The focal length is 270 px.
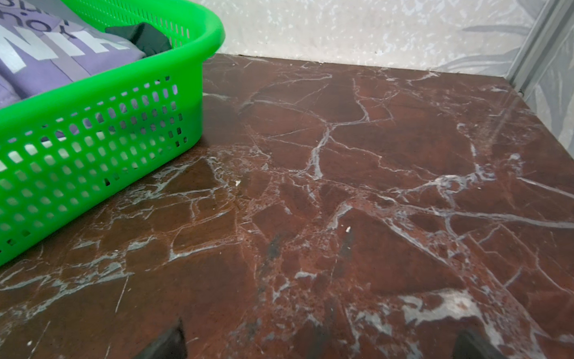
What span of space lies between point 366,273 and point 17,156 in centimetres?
21.6

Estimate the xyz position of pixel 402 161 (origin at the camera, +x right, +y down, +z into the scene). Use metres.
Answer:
(0.115, -0.016, 0.260)

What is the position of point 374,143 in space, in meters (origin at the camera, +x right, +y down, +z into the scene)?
(0.092, -0.035, 0.278)

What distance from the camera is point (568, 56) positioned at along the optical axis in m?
0.335

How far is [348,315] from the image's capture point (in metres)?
0.168

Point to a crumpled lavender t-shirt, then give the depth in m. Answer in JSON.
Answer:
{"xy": [0, 57], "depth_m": 0.200}

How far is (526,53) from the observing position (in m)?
0.378

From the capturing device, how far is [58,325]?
6.81 inches

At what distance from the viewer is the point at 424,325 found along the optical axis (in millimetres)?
162

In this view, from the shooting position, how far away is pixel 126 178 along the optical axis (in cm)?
23.3

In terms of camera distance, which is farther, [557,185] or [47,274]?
[557,185]

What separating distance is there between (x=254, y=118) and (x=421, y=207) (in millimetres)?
193

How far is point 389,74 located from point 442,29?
0.112 metres

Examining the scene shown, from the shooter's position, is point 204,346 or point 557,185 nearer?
point 204,346

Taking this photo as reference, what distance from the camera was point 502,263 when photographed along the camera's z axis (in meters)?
0.186

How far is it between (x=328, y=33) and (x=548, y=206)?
34.8 cm

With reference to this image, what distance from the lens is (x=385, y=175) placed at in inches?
9.76

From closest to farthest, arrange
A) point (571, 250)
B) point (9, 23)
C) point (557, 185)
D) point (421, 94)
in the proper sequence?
point (571, 250)
point (9, 23)
point (557, 185)
point (421, 94)
